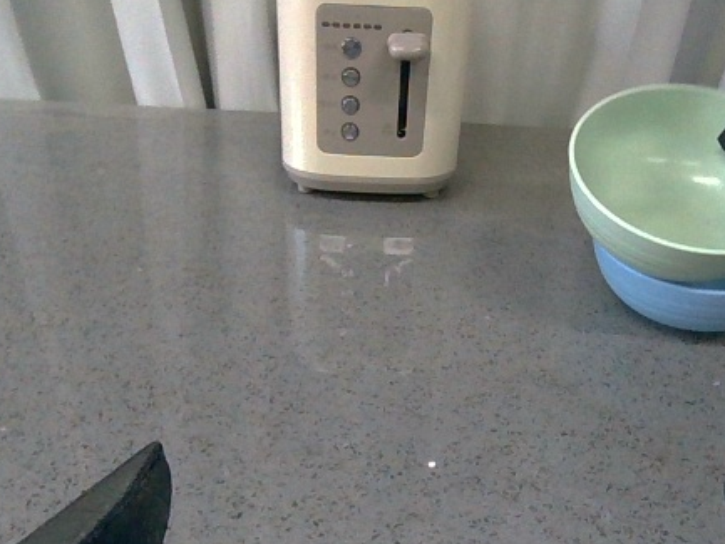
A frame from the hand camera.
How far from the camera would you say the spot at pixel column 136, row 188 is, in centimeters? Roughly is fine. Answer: around 60 centimeters
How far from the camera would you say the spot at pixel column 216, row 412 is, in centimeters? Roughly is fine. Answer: around 33 centimeters
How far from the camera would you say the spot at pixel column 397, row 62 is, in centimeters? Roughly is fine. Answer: around 51 centimeters
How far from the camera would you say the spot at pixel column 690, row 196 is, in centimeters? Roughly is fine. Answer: around 44 centimeters
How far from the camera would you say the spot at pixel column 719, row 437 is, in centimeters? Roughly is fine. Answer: around 32 centimeters
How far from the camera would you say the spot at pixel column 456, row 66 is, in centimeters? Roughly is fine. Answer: around 52 centimeters
